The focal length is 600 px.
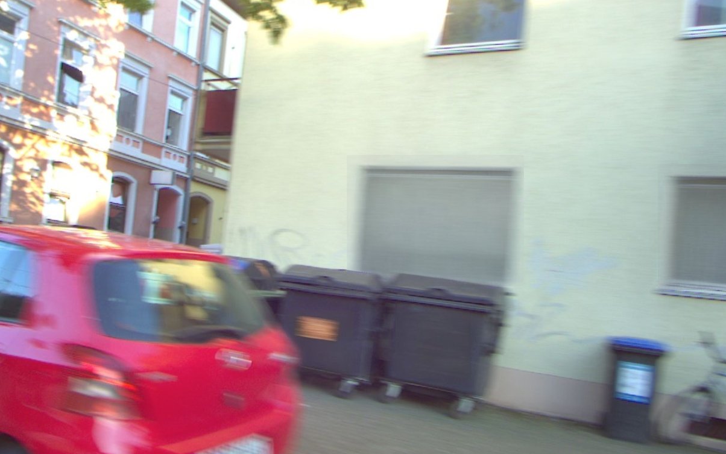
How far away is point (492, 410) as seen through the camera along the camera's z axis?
7171mm

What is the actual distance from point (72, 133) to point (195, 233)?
26.2 ft

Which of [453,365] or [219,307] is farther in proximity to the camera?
[453,365]

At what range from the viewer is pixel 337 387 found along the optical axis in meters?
7.43

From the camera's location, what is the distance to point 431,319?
6.63 metres

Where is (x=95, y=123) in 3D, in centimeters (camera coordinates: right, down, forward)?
(-940, -348, 2062)

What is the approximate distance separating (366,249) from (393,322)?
5.82ft

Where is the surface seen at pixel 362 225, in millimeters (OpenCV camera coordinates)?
(-22, -11, 8441)

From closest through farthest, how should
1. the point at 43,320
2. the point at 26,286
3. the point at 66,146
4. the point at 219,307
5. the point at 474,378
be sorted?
1. the point at 43,320
2. the point at 26,286
3. the point at 219,307
4. the point at 474,378
5. the point at 66,146

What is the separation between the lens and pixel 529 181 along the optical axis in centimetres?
765

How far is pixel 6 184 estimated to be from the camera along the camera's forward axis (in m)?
17.7

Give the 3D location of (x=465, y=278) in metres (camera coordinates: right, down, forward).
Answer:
(1.31, 0.65, 7.82)

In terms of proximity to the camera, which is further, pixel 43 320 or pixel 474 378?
pixel 474 378

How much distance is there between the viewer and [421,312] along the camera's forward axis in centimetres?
668

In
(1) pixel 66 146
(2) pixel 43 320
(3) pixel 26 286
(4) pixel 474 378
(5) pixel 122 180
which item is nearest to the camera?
(2) pixel 43 320

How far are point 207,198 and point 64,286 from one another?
24.4 meters

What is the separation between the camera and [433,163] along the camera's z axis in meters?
8.11

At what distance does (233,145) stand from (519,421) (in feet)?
21.4

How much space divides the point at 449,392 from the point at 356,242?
2650 millimetres

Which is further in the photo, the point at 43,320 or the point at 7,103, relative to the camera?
the point at 7,103

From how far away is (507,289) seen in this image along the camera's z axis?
7563 millimetres

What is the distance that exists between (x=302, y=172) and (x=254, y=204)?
0.92 m

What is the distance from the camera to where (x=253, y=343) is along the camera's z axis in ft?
9.80
